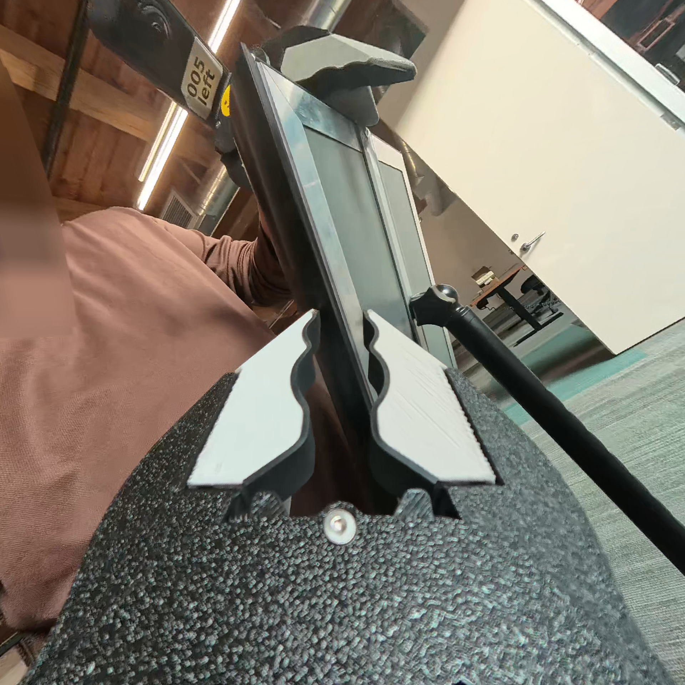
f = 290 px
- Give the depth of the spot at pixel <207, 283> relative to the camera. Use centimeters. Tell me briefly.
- The spot at pixel <207, 283> is at a depth of 37.0 centimeters.
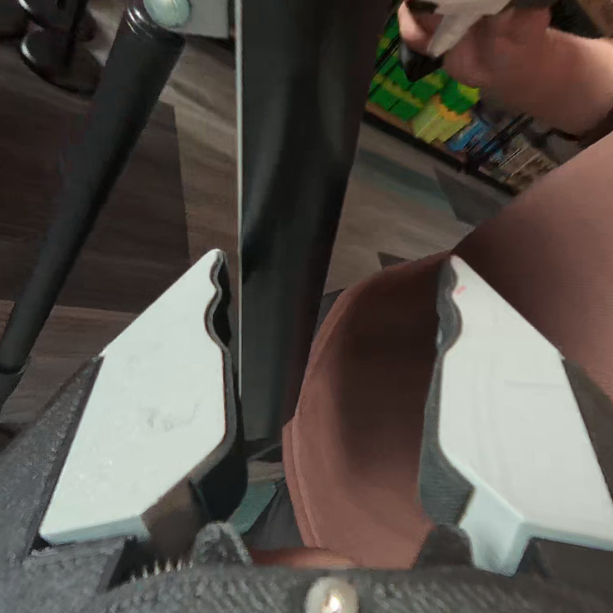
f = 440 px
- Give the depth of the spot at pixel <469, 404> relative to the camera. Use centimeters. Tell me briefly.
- The spot at pixel <469, 404> is at a depth of 7.8 centimeters.
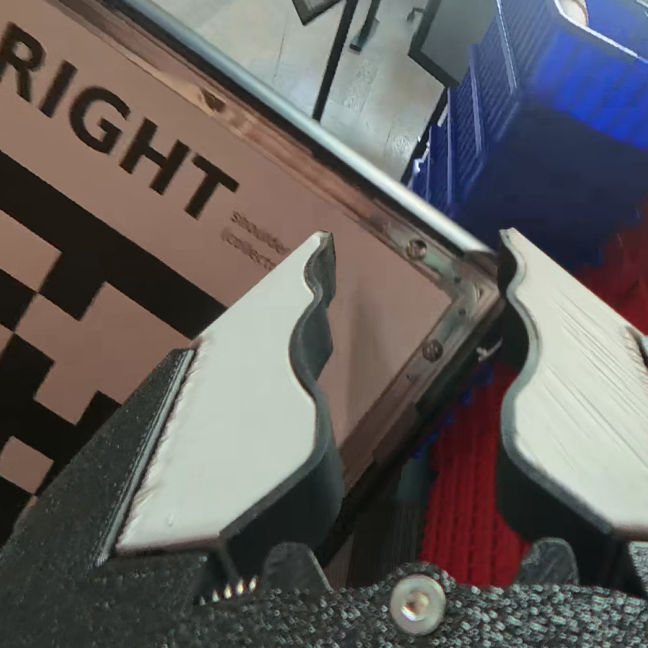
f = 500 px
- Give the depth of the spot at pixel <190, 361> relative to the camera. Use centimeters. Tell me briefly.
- The spot at pixel <190, 361> is at a depth of 9.6 centimeters.
